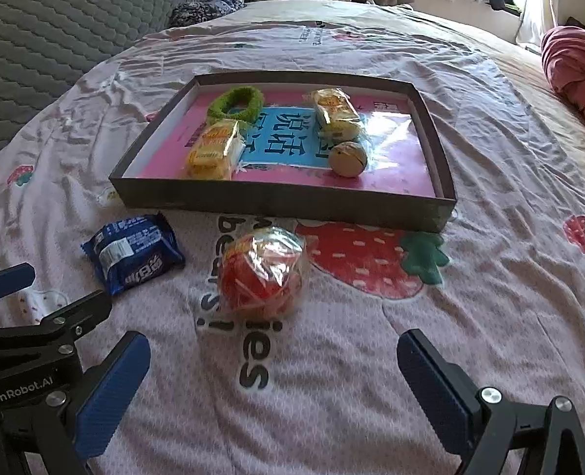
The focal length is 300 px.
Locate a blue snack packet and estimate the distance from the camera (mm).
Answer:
(133, 253), 196 mm

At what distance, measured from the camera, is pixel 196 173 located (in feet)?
0.816

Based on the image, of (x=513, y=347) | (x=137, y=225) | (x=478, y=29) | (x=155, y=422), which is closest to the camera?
(x=155, y=422)

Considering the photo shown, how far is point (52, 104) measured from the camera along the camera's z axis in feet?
1.440

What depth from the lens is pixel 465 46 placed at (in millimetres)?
605

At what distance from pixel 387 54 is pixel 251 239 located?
497 millimetres

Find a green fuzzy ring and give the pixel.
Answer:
[236, 102]

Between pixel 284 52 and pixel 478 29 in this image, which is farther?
pixel 478 29

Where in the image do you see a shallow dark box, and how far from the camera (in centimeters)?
[279, 201], 23.4 centimeters

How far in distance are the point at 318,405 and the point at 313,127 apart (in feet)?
0.908

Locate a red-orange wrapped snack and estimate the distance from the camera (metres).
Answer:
(262,275), 0.148 metres

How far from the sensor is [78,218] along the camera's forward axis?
0.246 meters

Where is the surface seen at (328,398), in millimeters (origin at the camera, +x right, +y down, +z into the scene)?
(20, 87, 145)

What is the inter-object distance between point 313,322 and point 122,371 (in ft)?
0.395

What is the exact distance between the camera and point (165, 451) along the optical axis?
0.395 ft

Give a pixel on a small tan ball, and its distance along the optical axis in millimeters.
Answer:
(348, 158), 249 millimeters

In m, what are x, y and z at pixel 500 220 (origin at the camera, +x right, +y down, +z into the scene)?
(0.193, -0.017, 0.230)

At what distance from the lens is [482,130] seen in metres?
0.322

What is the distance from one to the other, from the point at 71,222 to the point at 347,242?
0.264m

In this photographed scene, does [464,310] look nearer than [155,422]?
No

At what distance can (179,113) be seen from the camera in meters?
0.343

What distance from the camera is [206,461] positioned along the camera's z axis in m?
0.118
